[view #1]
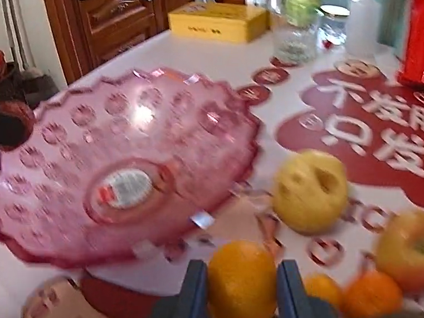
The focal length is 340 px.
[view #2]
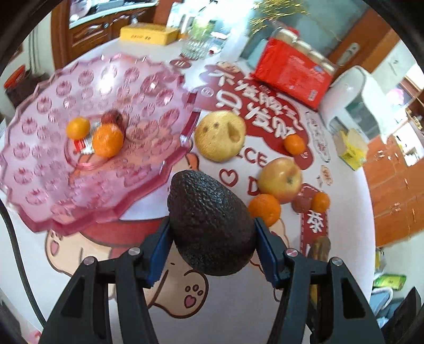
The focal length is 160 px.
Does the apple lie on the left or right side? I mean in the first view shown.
Right
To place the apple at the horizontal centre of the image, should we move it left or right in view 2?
Left
